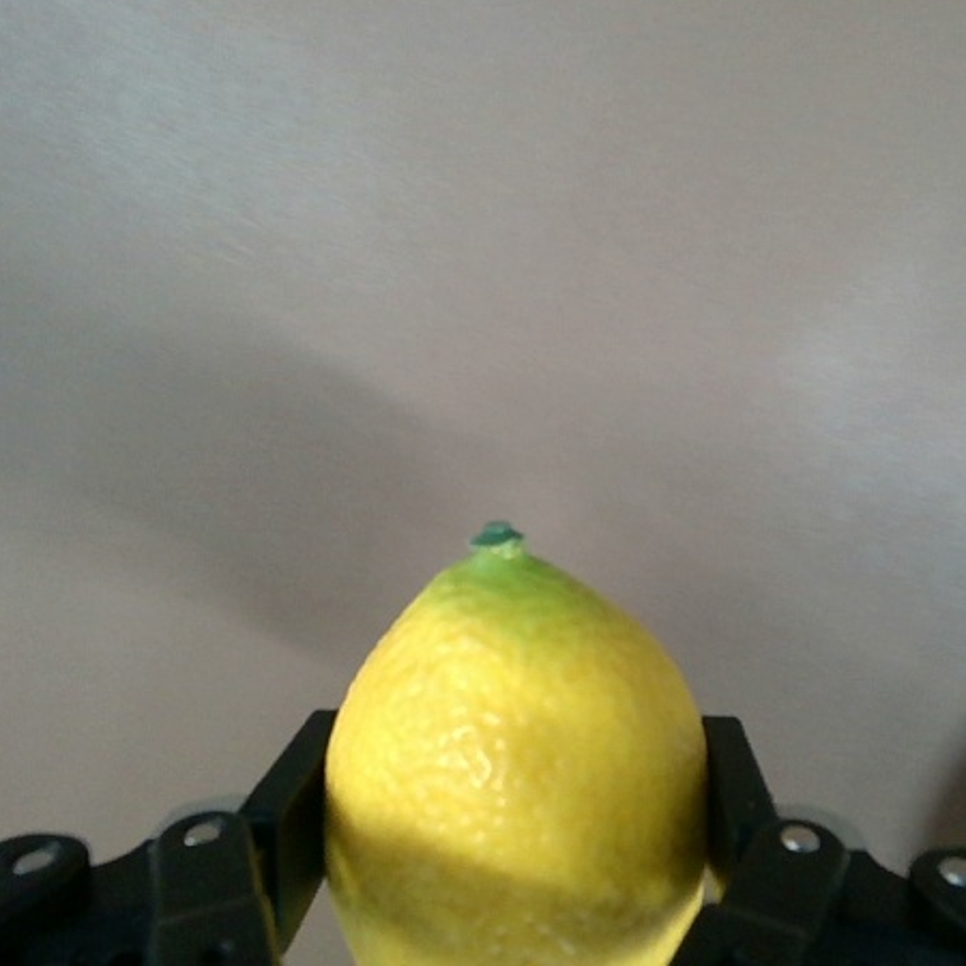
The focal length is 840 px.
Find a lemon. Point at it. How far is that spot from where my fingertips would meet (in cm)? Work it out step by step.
Where the fingertips would meet: pixel (525, 774), depth: about 16.4 cm
Lemon: pixel (516, 750), depth: about 11.8 cm
Forward = object depth - fingertip depth = 11.8 - 16.4 = -4.6 cm
Right of the fingertips: about 0.2 cm
Down from the fingertips: about -2.1 cm
Distance = sqrt(forward^2 + right^2 + down^2) = sqrt((-4.6)^2 + 0.2^2 + (-2.1)^2) = 5.1 cm
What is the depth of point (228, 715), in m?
0.268
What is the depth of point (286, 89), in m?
0.235
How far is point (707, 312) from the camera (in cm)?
25.2
